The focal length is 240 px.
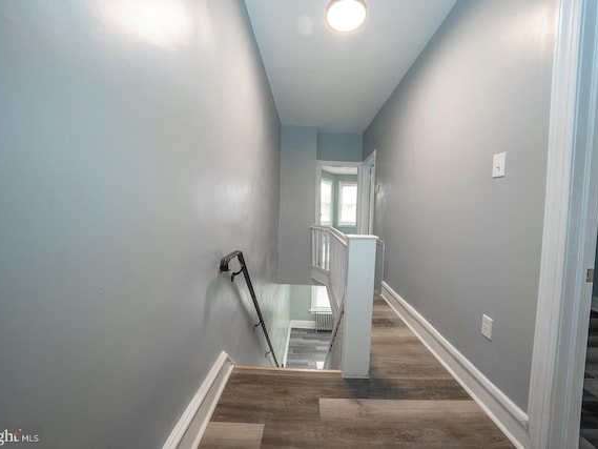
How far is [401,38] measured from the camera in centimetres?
213

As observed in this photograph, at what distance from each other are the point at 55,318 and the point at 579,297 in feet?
5.72

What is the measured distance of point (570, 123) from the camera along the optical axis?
921 mm

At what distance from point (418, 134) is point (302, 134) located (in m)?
2.64

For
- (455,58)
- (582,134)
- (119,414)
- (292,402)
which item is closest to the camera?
(119,414)

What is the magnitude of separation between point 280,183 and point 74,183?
4.03 meters

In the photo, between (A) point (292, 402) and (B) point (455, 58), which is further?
(B) point (455, 58)

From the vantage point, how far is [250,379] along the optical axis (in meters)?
1.55

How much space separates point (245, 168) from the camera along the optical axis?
212cm

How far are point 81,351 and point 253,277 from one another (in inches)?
76.8

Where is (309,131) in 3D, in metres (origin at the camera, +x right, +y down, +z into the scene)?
(0.21, -1.77, 4.55)

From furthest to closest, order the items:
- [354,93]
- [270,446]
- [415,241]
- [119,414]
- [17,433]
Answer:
[354,93] → [415,241] → [270,446] → [119,414] → [17,433]

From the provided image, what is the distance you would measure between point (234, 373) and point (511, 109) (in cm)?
226

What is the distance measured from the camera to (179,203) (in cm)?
104

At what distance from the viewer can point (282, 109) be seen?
152 inches

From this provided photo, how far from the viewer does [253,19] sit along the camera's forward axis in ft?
6.70

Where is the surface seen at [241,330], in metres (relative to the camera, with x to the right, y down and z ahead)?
(-0.48, 0.89, 2.03)

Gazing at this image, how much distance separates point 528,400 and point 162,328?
1.66m

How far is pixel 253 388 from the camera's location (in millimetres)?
1466

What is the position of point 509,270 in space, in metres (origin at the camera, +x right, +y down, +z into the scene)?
(1.11, 0.24, 1.22)

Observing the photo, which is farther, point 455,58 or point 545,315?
point 455,58

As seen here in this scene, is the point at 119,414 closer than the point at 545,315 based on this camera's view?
Yes

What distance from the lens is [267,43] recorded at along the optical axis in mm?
2340
